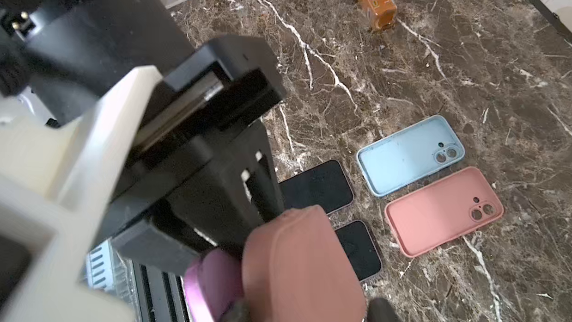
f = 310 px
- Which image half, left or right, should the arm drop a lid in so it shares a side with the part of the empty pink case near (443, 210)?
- Right
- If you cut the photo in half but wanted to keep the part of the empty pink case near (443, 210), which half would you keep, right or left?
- Right
